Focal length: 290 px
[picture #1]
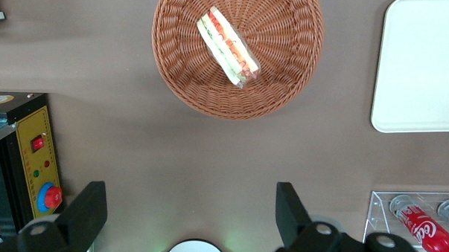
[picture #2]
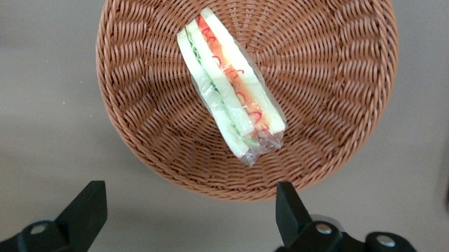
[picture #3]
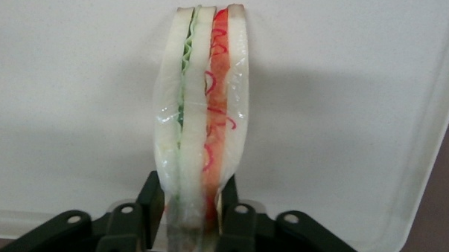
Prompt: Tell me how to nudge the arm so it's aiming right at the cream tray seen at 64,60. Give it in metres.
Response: Left 0.096 meters / up 0.068 meters

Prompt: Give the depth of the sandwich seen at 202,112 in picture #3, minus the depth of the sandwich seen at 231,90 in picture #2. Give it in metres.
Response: -0.084 meters

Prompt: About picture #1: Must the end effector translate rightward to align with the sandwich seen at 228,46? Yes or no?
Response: Yes

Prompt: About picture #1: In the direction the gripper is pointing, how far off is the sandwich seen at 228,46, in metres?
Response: 0.312 meters

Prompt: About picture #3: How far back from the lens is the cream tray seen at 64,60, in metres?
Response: 0.208 meters

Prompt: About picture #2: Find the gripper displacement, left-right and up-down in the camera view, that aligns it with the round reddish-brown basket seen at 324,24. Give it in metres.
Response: Right 0.131 meters / up 0.101 meters

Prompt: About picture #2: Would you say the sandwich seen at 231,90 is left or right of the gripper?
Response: Right

